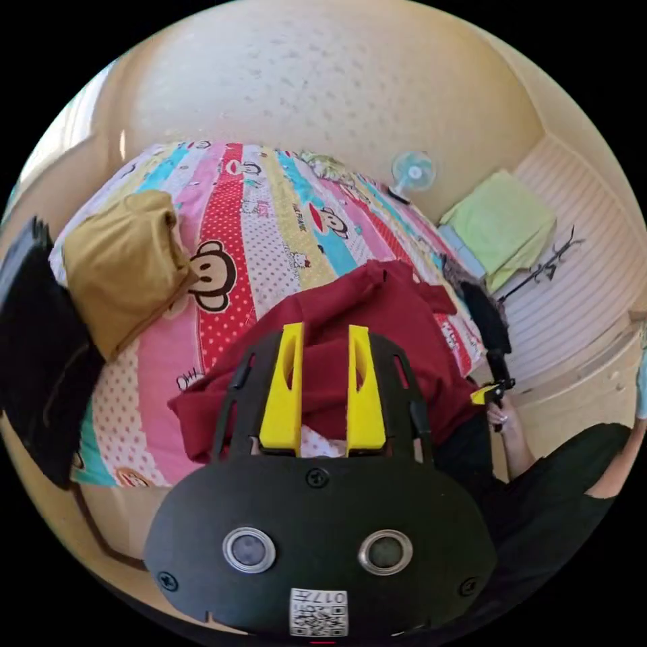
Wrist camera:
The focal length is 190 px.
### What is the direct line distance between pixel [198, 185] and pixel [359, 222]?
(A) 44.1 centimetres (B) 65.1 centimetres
(B)

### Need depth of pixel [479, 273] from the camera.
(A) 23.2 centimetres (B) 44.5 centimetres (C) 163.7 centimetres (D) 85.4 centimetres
(C)

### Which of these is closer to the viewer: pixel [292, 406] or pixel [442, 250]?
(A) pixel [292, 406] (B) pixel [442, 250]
(A)

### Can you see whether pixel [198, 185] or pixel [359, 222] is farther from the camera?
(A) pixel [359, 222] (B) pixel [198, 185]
(A)

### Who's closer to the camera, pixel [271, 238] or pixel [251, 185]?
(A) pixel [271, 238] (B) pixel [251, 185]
(A)

